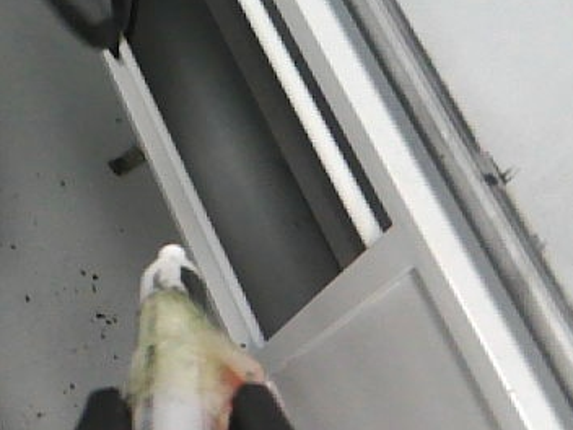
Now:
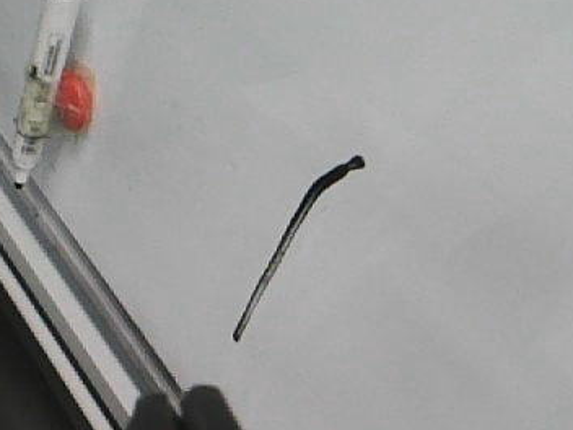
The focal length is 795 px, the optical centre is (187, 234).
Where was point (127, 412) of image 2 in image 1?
[387, 162]
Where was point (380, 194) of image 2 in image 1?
out of view
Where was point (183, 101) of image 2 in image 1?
out of view
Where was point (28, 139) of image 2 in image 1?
out of view
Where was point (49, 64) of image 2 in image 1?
out of view
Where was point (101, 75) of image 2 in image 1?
out of view
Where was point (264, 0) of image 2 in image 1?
out of view
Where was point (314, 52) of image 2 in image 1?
out of view
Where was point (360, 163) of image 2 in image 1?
out of view
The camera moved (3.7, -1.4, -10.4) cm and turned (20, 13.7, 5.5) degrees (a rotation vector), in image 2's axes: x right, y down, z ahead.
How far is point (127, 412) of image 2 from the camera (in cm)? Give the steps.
Match in image 1: (387, 162)
Lens distortion: small
With the camera's turn undone = (387, 162) rotated by (-20, -13.7, -5.5) degrees = (200, 433)
Shift in x = 200 - 127 = 73 px
Pixels from centre = 200 - 187 = 13 px
Depth = (focal length · move right - pixels from centre · move ahead) / shift = (795 · 3.7 - 13 · (-10.4)) / 73 = (2941.5 - (-135.2)) / 73 = 3076.7 / 73 = 42.1 cm
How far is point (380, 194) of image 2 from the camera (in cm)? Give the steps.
Match in image 1: out of view, so can't triangulate
Estimated depth ≈ 25.2 cm
